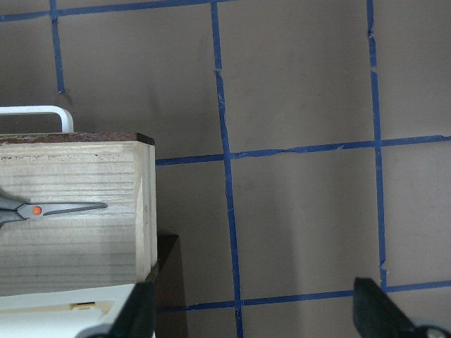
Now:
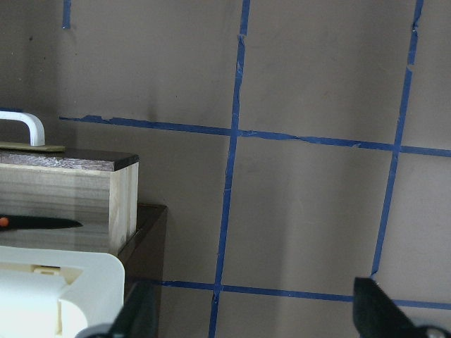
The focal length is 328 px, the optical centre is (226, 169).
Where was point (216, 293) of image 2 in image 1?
[238, 308]
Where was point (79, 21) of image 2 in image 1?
[72, 84]
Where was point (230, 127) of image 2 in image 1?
[222, 152]
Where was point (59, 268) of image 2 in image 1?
[94, 303]
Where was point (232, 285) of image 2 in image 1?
[251, 298]
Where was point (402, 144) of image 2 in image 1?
[382, 138]
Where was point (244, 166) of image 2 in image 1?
[242, 185]
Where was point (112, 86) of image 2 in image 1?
hidden
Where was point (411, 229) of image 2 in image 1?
[408, 215]
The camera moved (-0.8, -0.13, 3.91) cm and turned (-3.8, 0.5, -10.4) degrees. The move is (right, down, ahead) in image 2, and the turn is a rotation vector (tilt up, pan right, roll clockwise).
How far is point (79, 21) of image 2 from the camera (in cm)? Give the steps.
Same point in image 1: (72, 84)
Lens distortion: small
Without the rotation = (72, 84) rotated by (3.8, -0.5, 10.4) degrees = (85, 32)
Parallax in y = 32 − 21 = 11 px
Pixels from centre = 32 − 169 = -137 px
Depth = (focal length × move down − pixels from centre × move ahead) / parallax = (328 × (-0.13) − (-137) × 3.91) / 11 = (-42.64 − (-535.67)) / 11 = 493.03 / 11 = 44.8 cm
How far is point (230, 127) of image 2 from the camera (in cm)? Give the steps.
Same point in image 1: (222, 152)
Lens distortion: small
Without the rotation = (222, 152) rotated by (3.8, -0.5, 10.4) degrees = (224, 129)
Parallax in x = 224 − 230 = -6 px, too small to triangulate
Estimated depth ≈ 47.0 cm
